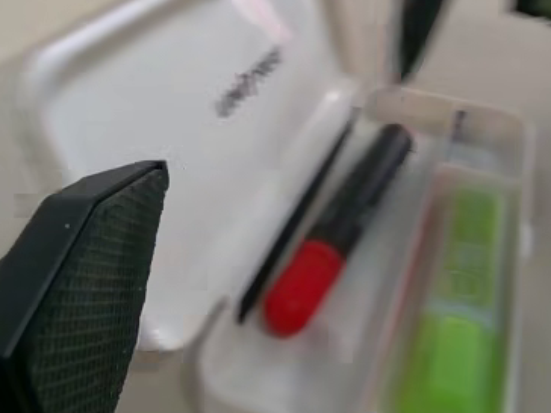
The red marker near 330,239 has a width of 2 centimetres.
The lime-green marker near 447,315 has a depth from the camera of 20 centimetres.
